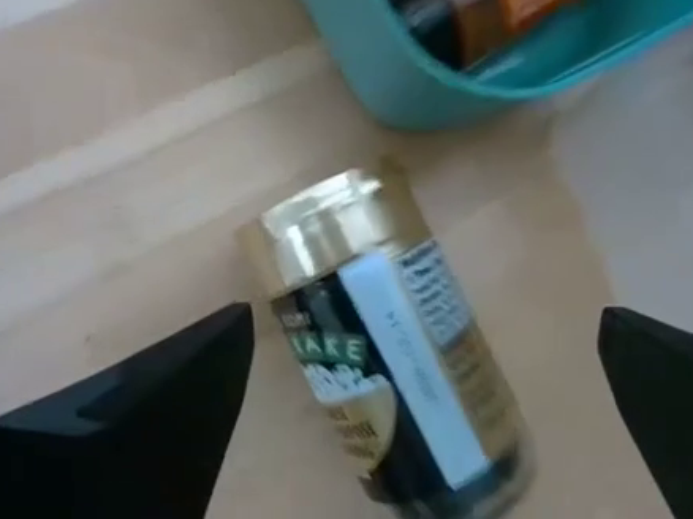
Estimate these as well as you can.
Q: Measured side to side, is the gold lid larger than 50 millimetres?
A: No
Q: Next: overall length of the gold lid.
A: It comes to about 51 millimetres.
